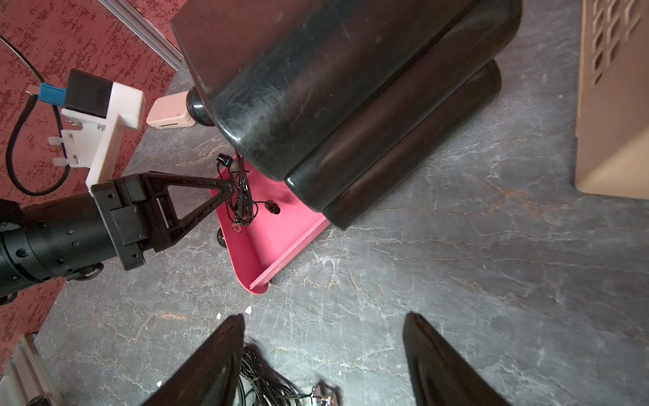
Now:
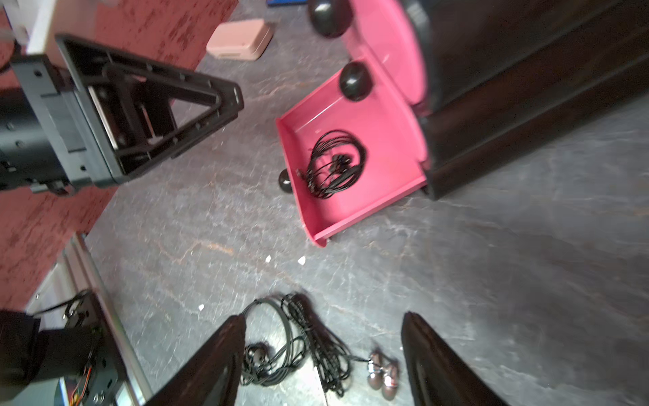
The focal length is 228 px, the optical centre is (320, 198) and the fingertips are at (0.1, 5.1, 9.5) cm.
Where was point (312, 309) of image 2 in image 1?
[262, 357]
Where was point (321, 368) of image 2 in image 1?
out of view
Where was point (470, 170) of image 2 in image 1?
[359, 202]
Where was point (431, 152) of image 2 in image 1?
[306, 203]
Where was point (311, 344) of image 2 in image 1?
[261, 393]
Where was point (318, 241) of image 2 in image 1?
[253, 289]
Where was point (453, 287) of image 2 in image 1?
[373, 303]
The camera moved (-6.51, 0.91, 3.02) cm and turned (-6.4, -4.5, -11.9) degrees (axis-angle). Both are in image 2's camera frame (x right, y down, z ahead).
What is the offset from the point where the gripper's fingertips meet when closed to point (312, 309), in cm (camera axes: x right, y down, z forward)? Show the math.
Same point in image 1: (262, 357)
Lens distortion: small
Without the rotation = (262, 357) rotated by (6.4, 4.5, 11.9) degrees = (257, 307)
Parallax in x = 257 − 312 = -55 px
Pixels from centre = 257 − 320 = -63 px
Depth = (focal length × move right − pixels from centre × move ahead) / parallax = (228 × (-6.51) − (-63) × 3.02) / (-55) = (-1484.28 − (-190.26)) / (-55) = -1294.02 / (-55) = 23.5 cm
Right of the camera ≈ -0.8 cm
Down from the camera ≈ 10.7 cm
Offset = (right, down, depth) − fingertips = (-0.8, 10.7, 23.5) − (0.1, 5.1, 9.5) = (-0.9, 5.6, 14.0) cm
Between the fingers? no
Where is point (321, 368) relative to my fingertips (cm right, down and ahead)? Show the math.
Same point in image 1: out of view, so can't triangulate
Estimated depth ≈ 21.0 cm
Right of the camera ≈ 0.1 cm
Down from the camera ≈ 14.6 cm
Offset = (right, down, depth) − fingertips = (0.1, 14.6, 21.0) − (0.1, 5.1, 9.5) = (0.0, 9.5, 11.5) cm
Between the fingers? no
